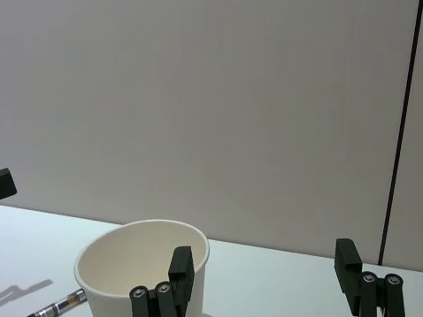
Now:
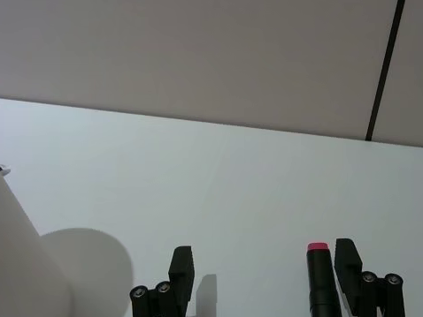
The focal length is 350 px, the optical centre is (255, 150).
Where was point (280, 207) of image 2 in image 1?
[323, 307]
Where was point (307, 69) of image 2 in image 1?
[338, 213]
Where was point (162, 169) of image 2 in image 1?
[235, 278]
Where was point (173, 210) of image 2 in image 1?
[247, 306]
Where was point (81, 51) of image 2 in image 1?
[186, 193]
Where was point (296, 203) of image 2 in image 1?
[334, 305]
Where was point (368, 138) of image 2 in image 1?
[380, 264]
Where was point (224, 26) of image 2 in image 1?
[287, 184]
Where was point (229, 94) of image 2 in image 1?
[283, 228]
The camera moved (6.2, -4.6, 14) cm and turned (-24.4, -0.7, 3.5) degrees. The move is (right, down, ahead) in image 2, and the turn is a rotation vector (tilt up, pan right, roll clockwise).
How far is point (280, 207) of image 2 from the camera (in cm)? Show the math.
Same point in image 1: (323, 307)
Lens distortion: small
Without the rotation = (323, 307) rotated by (24.4, 0.7, -3.5) degrees = (326, 145)
Parallax in y = 145 - 207 = -62 px
Pixels from centre = 145 - 150 = -5 px
Depth = (focal length * move down - pixels from centre * move ahead) / parallax = (350 * (-4.6) - (-5) * 14) / (-62) = (-1610 - (-70)) / (-62) = -1540 / (-62) = 24.8 cm
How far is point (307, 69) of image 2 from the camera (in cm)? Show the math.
Same point in image 1: (338, 213)
Lens distortion: small
Without the rotation = (338, 213) rotated by (24.4, 0.7, -3.5) degrees = (343, 56)
Parallax in x = 343 - 307 = 36 px
Pixels from centre = 343 - 255 = 88 px
Depth = (focal length * move right - pixels from centre * move ahead) / parallax = (350 * 6.2 - 88 * 14) / 36 = (2170 - 1232) / 36 = 938 / 36 = 26.1 cm
